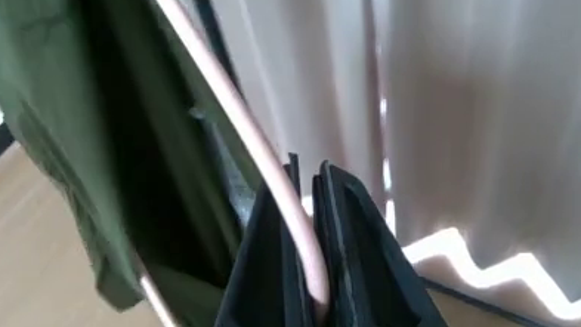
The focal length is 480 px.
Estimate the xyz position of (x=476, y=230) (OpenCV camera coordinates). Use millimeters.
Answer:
(382, 138, 994)

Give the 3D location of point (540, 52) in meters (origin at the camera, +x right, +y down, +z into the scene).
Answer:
(0.313, -0.138, 0.624)

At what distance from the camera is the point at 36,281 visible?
125.9 cm

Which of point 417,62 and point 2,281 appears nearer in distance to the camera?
point 417,62

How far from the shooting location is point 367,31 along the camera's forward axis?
0.730m

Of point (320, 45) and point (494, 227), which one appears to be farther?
point (494, 227)

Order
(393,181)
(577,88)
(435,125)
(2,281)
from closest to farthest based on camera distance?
(577,88) → (435,125) → (393,181) → (2,281)

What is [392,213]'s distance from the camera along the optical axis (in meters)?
1.068

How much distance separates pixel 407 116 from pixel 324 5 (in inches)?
9.05

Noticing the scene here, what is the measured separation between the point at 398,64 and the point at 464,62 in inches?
3.61

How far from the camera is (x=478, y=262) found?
3.369ft

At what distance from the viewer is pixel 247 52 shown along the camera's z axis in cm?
89.3

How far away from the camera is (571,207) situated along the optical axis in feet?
2.725

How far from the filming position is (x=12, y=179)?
151.9 cm

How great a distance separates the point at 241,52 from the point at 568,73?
520 millimetres

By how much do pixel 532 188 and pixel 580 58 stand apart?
277mm

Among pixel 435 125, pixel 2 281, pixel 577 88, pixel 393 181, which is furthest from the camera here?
pixel 2 281

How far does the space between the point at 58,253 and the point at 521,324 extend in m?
1.163

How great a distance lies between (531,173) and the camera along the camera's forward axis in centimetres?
78.3

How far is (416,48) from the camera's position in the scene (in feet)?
2.184

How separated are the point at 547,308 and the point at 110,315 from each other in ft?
3.227

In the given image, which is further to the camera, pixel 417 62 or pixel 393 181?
pixel 393 181

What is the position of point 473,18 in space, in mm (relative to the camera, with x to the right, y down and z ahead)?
(233, -184, 636)
